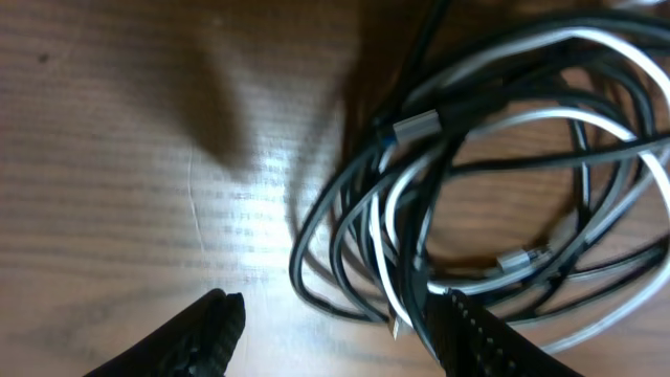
<question>Am I right that the point at column 537, row 153 is closer to the camera than the point at column 26, row 137, or not? (yes/no)</question>
<answer>no</answer>
<question>How far back from the lens is the point at column 359, row 171? I need it in cm.</question>
<answer>10.7</answer>
<question>So how far is the point at column 451, row 97 from the point at column 359, row 171? I need it in cm.</question>
<answer>3.4</answer>
<question>What's the distance to the point at column 412, row 147 from the camera position? I need it in cm.</question>
<answer>10.6</answer>
<question>From the camera, how far is the point at column 371, row 141? I need it in cm.</question>
<answer>9.9</answer>
